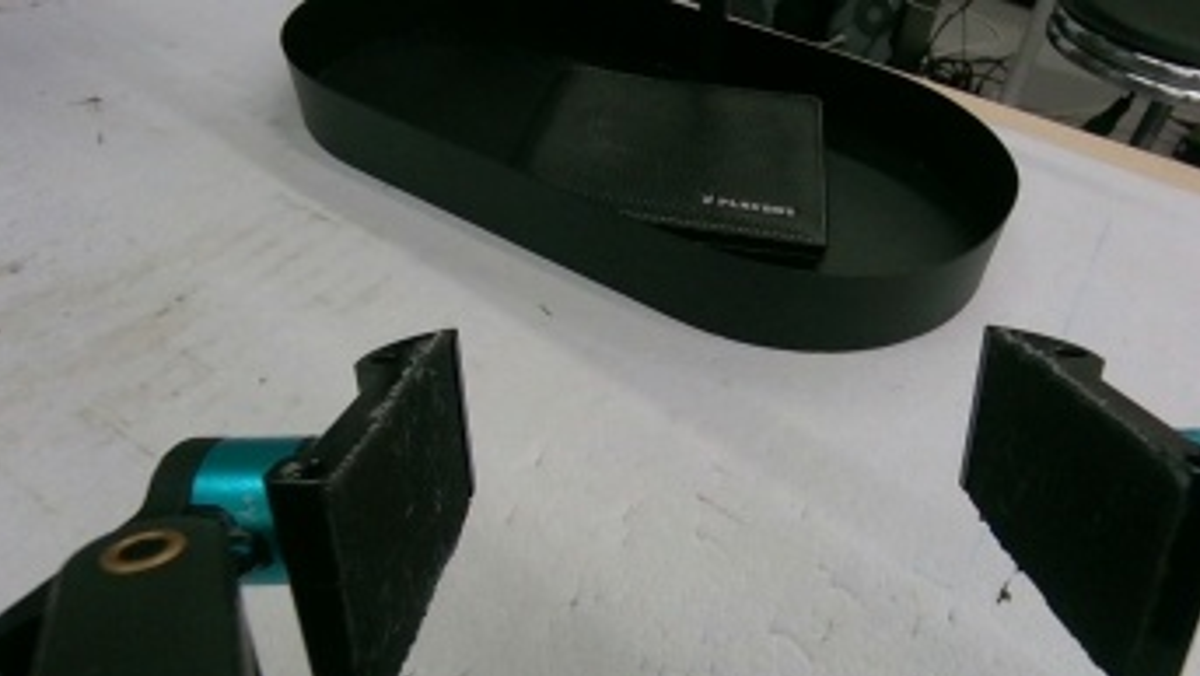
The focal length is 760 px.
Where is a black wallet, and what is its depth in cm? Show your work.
Location: (690, 152)
Edges: (528, 142), (823, 182)
Size in the image = sqrt((823 - 528)^2 + (182 - 142)^2) = 298 px
Real size ≈ 10.7 cm
Depth = focal length * real size / size in the image = 760 * 10.7 / 298 = 27.3 cm
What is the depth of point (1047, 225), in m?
0.295
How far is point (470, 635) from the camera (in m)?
0.164
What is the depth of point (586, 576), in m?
0.177
